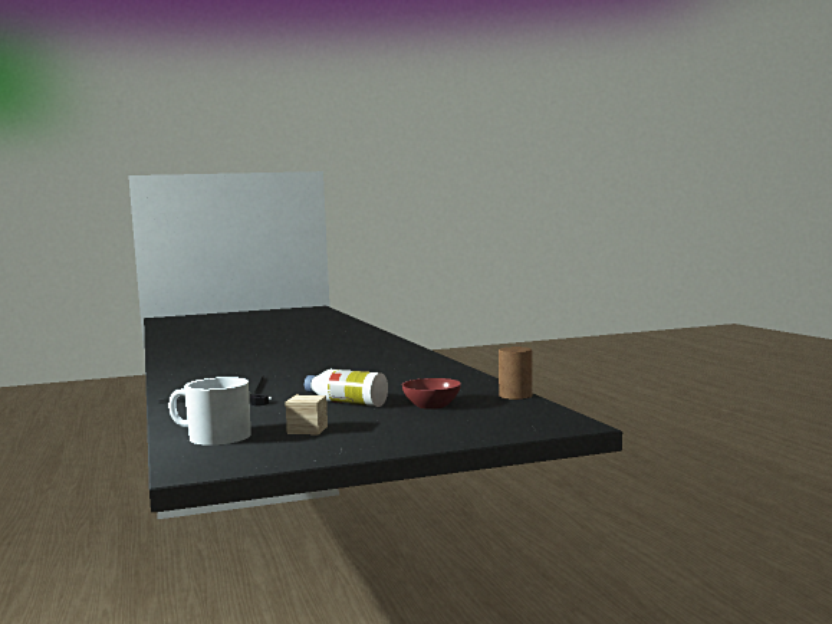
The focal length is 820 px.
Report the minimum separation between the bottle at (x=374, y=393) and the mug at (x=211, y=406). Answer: 17.7 cm
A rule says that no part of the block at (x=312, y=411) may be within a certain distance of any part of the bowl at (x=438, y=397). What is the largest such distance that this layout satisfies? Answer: 14.6 cm
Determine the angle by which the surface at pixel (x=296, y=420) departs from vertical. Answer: 0 degrees
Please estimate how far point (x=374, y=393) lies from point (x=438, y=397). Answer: 10.7 cm
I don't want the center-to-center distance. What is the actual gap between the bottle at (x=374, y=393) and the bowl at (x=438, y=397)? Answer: 2.9 cm
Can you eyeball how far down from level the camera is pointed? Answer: 7 degrees
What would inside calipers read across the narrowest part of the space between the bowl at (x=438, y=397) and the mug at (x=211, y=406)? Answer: 25.3 cm
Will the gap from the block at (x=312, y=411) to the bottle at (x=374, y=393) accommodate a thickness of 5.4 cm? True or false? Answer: true
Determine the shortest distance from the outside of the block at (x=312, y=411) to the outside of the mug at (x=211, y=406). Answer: 5.2 cm
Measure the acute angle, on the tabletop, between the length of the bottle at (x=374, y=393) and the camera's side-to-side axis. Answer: 29 degrees
